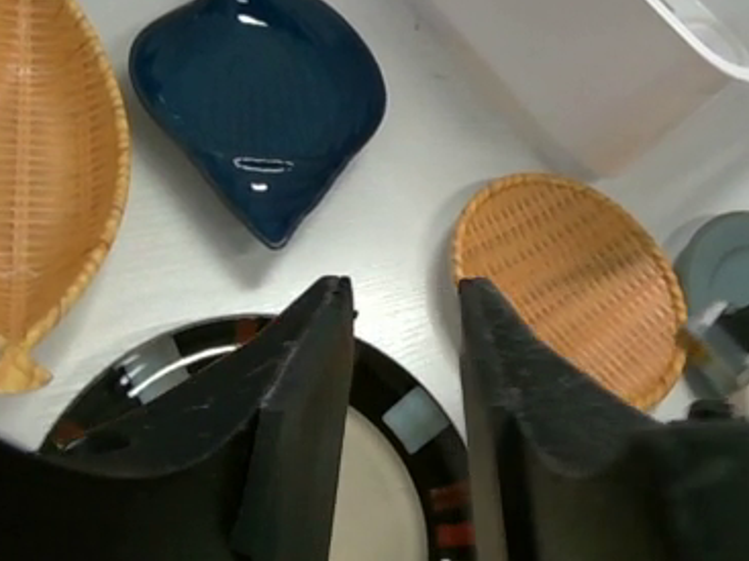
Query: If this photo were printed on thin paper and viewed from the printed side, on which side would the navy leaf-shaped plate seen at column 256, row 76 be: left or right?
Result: Left
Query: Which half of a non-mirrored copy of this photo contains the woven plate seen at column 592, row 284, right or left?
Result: Right
